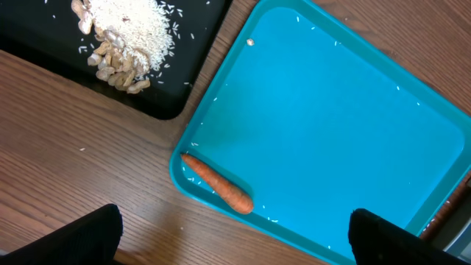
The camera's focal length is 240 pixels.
If this photo were placed immediately to the right of another photo, would the black tray seen at x=40, y=37 be closer to the join than to this photo's outer edge?
Yes.
Which side of centre, left or right, is the only one the part of the black tray seen at x=40, y=37 is absent from?
Right.
